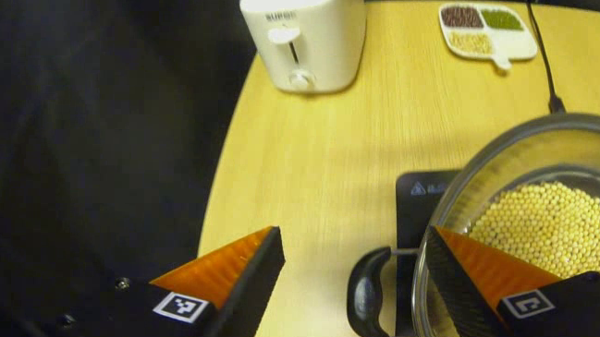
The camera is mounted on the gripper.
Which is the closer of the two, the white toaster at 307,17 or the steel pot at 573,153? The steel pot is closest.
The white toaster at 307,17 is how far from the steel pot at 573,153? approx 12.7 in
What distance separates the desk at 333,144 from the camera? The camera is 14.5 in from the desk at 333,144.
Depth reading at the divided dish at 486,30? It's roughly 14.1 in from the lens.
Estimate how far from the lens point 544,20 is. Depth: 13.8 in.
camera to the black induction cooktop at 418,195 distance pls 10.4 in, roughly.
